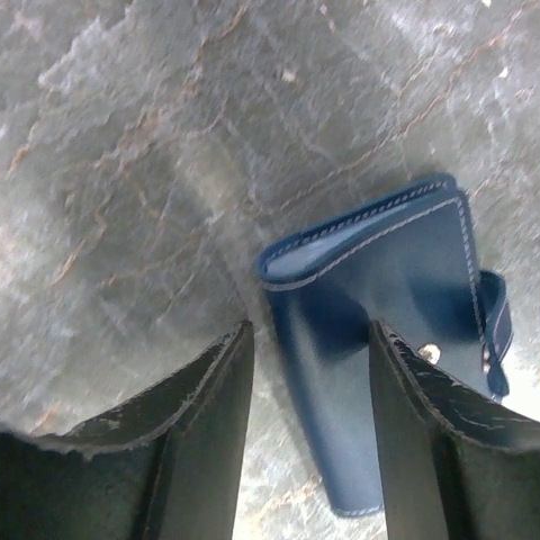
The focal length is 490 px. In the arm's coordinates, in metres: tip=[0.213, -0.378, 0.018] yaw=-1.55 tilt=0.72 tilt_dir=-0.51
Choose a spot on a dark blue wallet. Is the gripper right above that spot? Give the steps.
Dark blue wallet: at (381, 264)
Going straight down, the gripper lands at: (308, 332)
Offset right in the image ≈ 0.019 m
Offset up in the image ≈ 0.022 m
Image right, in the arm's axes = (cos(yaw), sin(yaw)) = (cos(-1.55), sin(-1.55)) = (0.021, -1.000)
Image up, in the arm's axes = (-sin(yaw), cos(yaw)) = (1.000, 0.021)
Move = offset right * image right + offset up * image up = 0.019 * (0.021, -1.000) + 0.022 * (1.000, 0.021) = (0.022, -0.019) m
New position = tip + move = (0.213, -0.378) + (0.022, -0.019) = (0.235, -0.397) m
Length of the move = sqrt(0.022^2 + (-0.019)^2) = 0.029 m
Lined up (within 0.02 m)? 0.029 >= 0.02, so no
